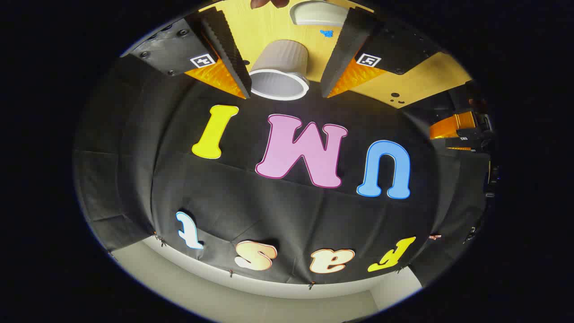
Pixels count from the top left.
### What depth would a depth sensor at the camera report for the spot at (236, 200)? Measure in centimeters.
54.6

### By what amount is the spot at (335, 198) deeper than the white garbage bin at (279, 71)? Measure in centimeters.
21.6

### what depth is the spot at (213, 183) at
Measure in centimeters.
55.8

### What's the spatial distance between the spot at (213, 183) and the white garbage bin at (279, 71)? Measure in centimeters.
54.5

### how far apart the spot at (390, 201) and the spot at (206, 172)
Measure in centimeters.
85.6

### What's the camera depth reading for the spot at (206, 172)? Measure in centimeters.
56.5

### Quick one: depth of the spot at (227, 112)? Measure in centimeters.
59.2

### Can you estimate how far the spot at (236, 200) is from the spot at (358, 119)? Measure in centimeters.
69.4

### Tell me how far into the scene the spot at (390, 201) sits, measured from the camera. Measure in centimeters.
50.8

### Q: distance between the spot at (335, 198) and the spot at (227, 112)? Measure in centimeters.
63.6

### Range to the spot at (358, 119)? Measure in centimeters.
60.4

